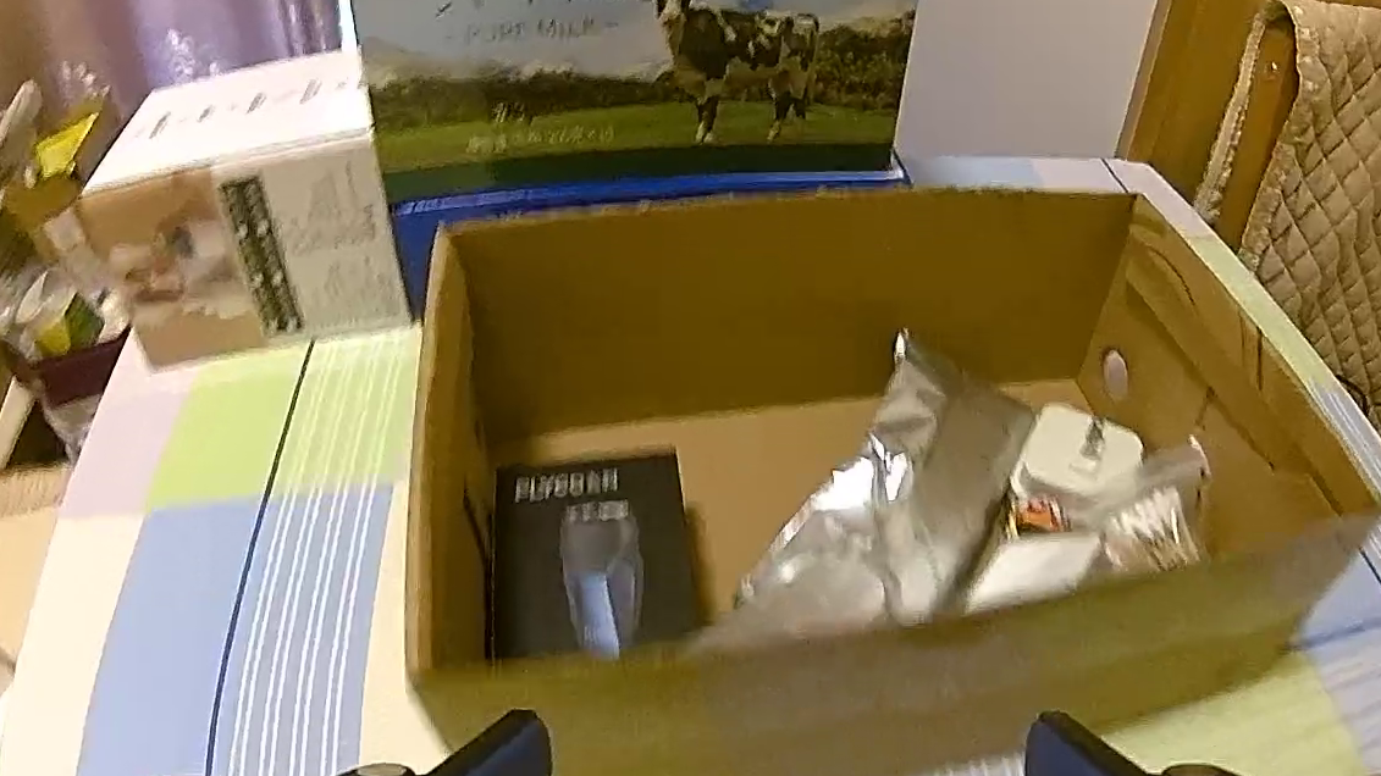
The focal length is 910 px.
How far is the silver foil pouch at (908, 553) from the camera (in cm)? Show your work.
Physical size: about 7.4 cm
Opposite edges: (817, 493), (960, 587)
Size in pixels = sqrt((960 - 817)^2 + (587 - 493)^2) = 171 px
Depth = focal length * physical size / size in pixels = 910 * 7.4 / 171 = 39.4 cm
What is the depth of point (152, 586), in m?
0.368
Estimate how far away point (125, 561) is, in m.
0.373
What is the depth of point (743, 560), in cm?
41.1
